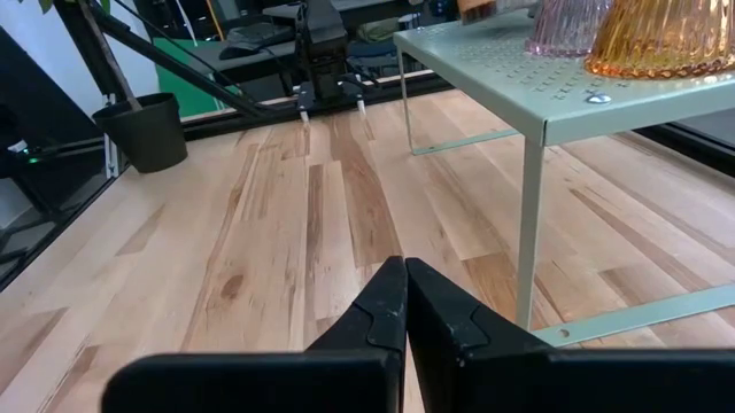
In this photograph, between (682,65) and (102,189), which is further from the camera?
(102,189)

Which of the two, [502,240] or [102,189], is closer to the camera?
[502,240]

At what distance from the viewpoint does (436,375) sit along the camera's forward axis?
7.3 centimetres

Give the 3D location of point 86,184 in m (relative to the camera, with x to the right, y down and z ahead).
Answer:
(-0.463, -0.041, 0.591)

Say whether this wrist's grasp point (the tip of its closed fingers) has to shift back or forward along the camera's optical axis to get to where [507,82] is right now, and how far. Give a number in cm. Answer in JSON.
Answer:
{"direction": "forward", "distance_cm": 9.4}

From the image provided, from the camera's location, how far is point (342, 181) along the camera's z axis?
0.466 m

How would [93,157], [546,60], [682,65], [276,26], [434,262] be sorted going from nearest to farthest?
[682,65] < [546,60] < [434,262] < [93,157] < [276,26]

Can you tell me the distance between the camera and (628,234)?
1.011ft

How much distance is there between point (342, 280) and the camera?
316 millimetres

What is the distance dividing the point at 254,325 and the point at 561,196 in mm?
306

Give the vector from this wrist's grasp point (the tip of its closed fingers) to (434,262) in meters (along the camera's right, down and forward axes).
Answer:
(0.039, 0.026, 0.209)

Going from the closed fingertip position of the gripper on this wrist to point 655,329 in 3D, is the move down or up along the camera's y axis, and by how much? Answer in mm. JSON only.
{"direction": "down", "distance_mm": 57}

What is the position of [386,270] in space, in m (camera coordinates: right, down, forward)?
(0.003, 0.015, 0.095)

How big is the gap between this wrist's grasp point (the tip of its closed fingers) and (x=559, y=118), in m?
0.095

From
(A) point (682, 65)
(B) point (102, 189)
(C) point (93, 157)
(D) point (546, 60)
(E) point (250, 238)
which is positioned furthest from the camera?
(C) point (93, 157)

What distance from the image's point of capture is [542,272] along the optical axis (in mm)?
289

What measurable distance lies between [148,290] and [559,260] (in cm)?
36.3

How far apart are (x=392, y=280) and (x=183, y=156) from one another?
63.7cm

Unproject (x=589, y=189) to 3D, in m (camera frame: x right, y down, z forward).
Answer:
(0.213, -0.020, 0.370)

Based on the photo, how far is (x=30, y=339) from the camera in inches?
12.33

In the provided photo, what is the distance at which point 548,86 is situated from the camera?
187 millimetres

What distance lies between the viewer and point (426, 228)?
14.15 inches

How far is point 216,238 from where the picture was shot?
40.3 cm

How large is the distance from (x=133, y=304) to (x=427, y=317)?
1.134 ft

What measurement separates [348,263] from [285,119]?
45.9 centimetres

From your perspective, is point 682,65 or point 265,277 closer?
point 682,65

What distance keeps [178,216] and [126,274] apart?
103mm
